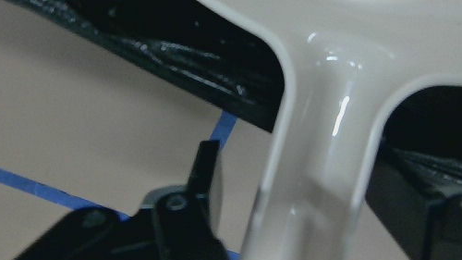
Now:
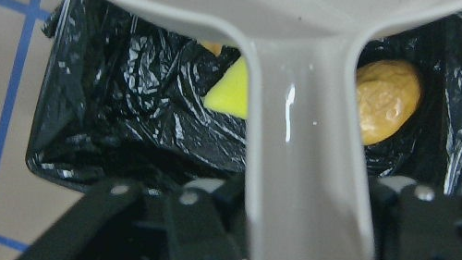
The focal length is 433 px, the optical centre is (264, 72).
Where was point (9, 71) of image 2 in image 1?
out of view
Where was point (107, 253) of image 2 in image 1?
on the gripper
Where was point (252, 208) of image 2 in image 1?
moved
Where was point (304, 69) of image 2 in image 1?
moved
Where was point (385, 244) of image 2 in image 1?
on the gripper
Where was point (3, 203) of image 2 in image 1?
out of view
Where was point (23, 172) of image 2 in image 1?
out of view
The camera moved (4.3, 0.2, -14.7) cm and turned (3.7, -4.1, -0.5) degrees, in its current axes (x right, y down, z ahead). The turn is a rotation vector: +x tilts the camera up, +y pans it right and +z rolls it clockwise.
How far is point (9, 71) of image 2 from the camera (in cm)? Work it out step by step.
Same point in image 1: out of view, so can't triangulate
Depth by eye ≈ 39.6 cm
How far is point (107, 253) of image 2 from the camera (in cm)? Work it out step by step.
Same point in image 1: it moves with the camera, so can't triangulate
Depth by eye ≈ 9.8 cm
